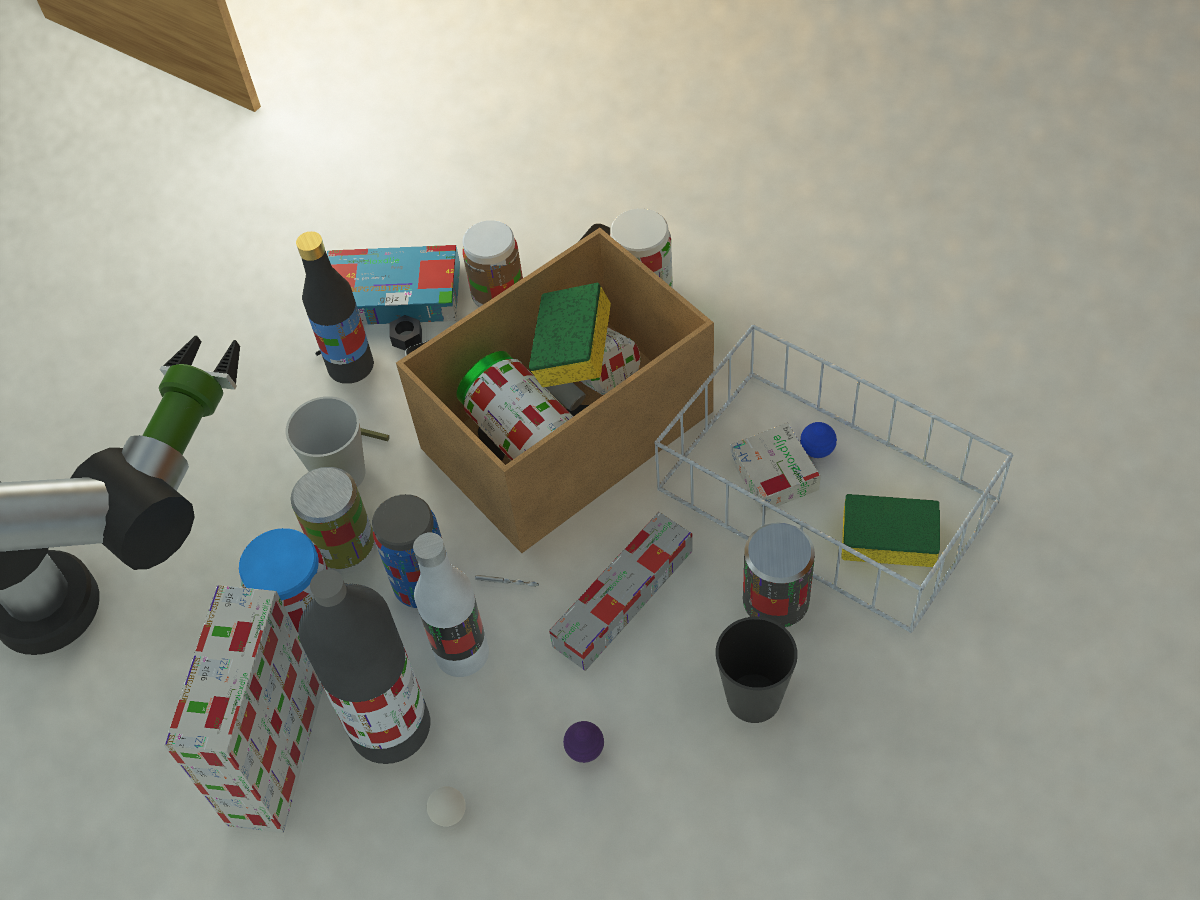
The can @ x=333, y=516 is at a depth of 158 cm.
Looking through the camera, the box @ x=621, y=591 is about 158 cm away.
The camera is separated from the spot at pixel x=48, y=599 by 160 cm.
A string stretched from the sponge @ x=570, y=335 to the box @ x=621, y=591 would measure 29 cm.
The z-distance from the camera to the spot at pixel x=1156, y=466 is 168 cm.
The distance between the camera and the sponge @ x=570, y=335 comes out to 163 cm.
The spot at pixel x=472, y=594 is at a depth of 149 cm.
